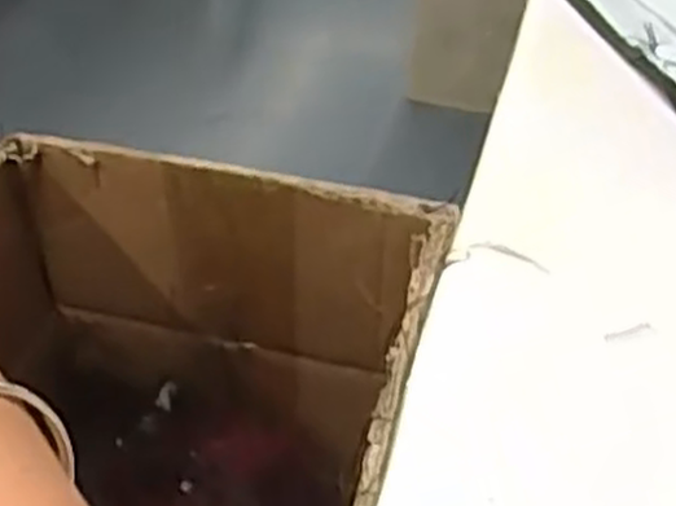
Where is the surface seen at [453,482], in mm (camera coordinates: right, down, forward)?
(35, 69, 313)

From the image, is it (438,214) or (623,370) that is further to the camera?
(438,214)

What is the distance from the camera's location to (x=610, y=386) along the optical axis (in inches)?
13.43

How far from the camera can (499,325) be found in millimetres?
357

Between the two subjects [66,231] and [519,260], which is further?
[66,231]

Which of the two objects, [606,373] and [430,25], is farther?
[430,25]

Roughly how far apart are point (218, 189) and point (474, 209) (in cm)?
15.2

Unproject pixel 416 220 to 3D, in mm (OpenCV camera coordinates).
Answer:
(37, -16, 473)

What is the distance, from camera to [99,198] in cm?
52.4

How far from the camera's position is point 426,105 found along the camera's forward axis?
5.022 ft

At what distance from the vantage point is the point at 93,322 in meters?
0.585

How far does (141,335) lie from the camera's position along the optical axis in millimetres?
584

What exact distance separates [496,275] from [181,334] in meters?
0.252

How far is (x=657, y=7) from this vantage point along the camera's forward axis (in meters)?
0.515

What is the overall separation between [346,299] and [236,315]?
2.82 inches

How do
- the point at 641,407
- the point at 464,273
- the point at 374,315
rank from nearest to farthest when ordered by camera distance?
the point at 641,407
the point at 464,273
the point at 374,315

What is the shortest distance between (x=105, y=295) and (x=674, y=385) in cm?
33.5

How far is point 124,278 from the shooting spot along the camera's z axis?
56.1 cm

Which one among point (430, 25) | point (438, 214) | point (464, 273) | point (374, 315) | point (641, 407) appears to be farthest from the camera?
point (430, 25)

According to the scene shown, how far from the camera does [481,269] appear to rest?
0.378 meters

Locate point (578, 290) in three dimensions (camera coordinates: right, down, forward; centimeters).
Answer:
(8.7, 1.3, 37.2)

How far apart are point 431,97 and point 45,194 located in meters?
1.060

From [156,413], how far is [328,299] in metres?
0.146
